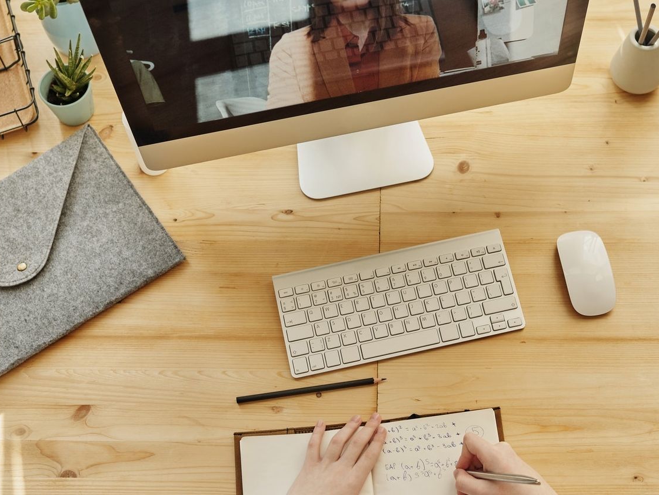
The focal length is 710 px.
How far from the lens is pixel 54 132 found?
977 mm

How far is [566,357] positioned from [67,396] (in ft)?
1.88

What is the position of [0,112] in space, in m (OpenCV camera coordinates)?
(-0.44, -0.18, 0.97)

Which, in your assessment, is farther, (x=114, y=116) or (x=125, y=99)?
(x=114, y=116)

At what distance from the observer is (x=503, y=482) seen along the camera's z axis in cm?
70

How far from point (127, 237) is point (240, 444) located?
30 cm

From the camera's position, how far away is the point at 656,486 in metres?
0.73

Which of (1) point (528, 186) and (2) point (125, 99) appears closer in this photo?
(2) point (125, 99)

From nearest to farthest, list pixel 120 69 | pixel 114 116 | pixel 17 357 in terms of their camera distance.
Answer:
1. pixel 120 69
2. pixel 17 357
3. pixel 114 116

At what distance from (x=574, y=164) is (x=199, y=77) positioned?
0.50 m

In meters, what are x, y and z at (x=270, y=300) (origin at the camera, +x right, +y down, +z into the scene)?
(-0.07, 0.06, 0.86)

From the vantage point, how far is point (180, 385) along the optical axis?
2.69 ft

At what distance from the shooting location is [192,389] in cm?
82

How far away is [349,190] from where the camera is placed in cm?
91

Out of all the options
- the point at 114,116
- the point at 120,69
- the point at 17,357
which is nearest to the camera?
the point at 120,69

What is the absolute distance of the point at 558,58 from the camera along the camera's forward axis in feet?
2.60

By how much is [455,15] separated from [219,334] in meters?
0.45

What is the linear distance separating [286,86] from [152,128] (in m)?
0.15

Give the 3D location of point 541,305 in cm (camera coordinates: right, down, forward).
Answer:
(25, 7, 83)

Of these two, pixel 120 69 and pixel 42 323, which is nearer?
pixel 120 69

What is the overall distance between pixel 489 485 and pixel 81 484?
434 millimetres

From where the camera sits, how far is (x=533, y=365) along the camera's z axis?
80 cm

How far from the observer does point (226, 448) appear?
78 cm
